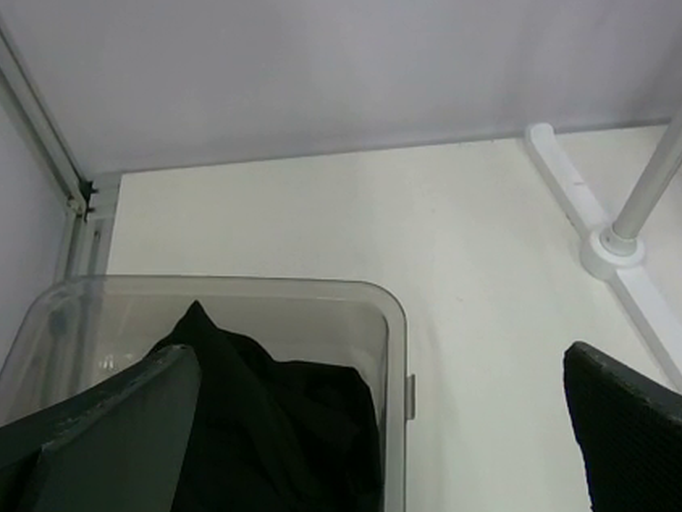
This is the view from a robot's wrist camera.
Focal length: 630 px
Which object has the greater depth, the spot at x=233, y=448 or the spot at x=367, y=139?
The spot at x=367, y=139

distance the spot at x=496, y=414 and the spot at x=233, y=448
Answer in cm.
Approximately 22.8 centimeters

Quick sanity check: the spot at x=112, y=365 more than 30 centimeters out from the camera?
Yes

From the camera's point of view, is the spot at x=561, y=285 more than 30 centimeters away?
Yes

